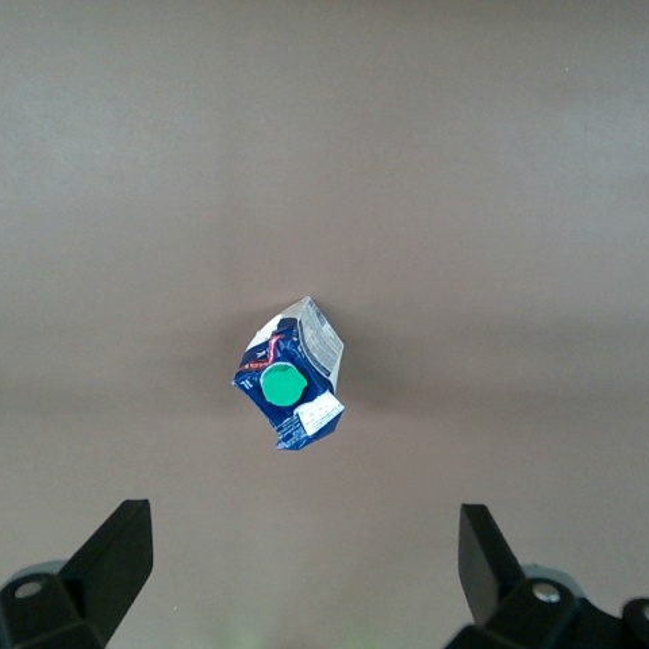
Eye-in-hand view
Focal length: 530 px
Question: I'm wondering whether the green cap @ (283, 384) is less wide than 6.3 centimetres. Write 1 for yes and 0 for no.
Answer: 1

